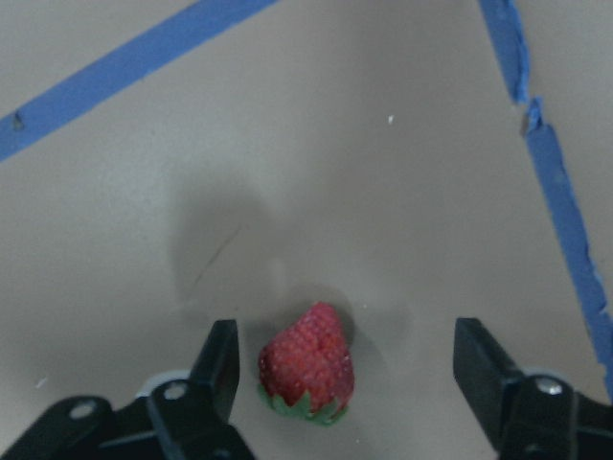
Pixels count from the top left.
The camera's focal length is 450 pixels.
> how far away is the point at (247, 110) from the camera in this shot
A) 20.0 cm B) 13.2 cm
B)
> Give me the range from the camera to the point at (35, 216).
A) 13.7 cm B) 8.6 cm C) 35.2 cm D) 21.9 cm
A)
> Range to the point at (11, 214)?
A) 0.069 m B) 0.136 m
B)
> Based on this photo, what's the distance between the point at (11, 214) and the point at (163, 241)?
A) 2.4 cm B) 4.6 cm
B)
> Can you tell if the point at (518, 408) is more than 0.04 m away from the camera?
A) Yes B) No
A)
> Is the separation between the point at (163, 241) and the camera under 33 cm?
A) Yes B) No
A)
